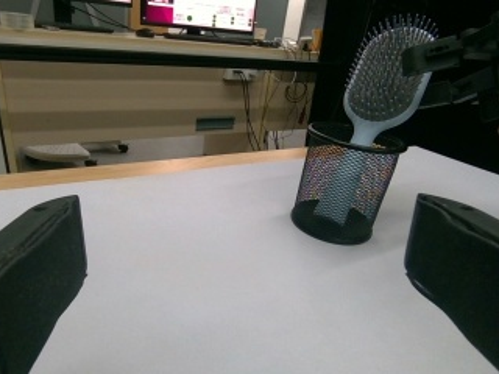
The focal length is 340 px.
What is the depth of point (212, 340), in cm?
21.0
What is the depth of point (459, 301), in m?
0.074
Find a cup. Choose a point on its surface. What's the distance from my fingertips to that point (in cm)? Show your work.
Where the fingertips would meet: pixel (236, 209), depth ≈ 11.4 cm
Cup: pixel (348, 169), depth ≈ 29.6 cm
Forward = object depth - fingertip depth = 29.6 - 11.4 = 18.2 cm
Right of the fingertips ≈ 11.3 cm
Down from the fingertips ≈ -2.3 cm
Distance = √(forward² + right² + down²) = √(18.2² + 11.3² + (-2.3)²) = 21.5 cm
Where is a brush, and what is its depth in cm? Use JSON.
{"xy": [382, 95], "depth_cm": 33.0}
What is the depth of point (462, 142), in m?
0.993
